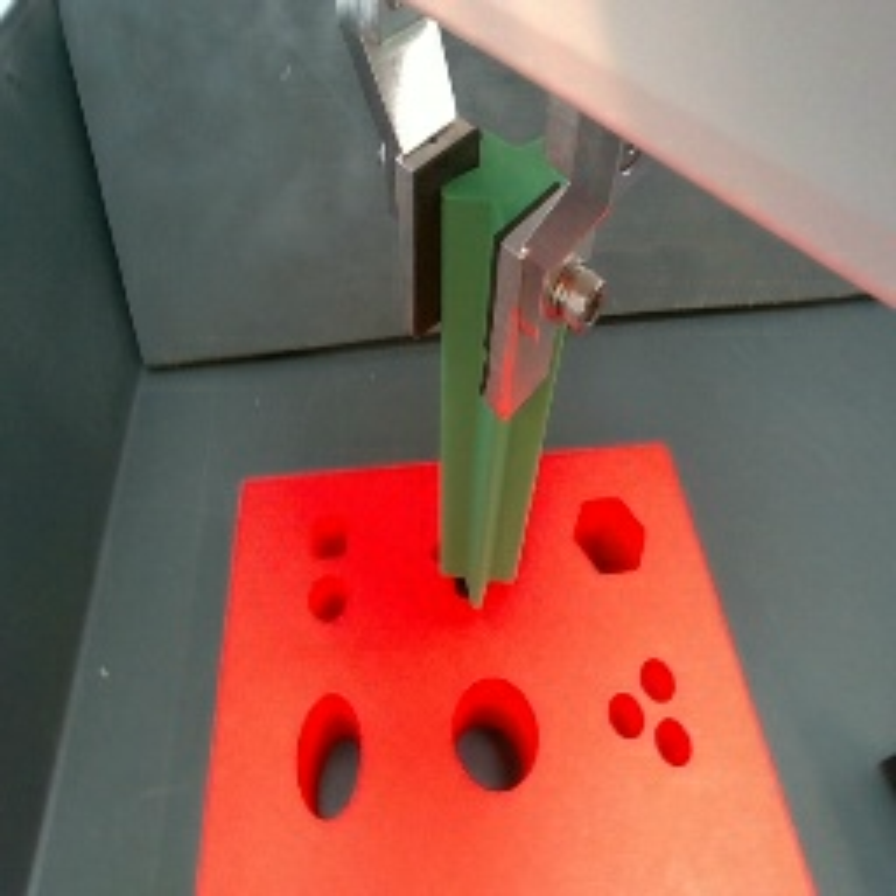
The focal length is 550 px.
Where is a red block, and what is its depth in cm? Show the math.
Location: (610, 670)
Opposite edges: (222, 672), (740, 672)
Size in the image = 740 - 222 = 518 px
Actual size: about 22.6 cm
Distance = focal length * actual size / size in the image = 550 * 22.6 / 518 = 24.0 cm
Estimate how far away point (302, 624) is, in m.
0.248
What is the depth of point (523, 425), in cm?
16.5
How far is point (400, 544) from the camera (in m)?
0.268
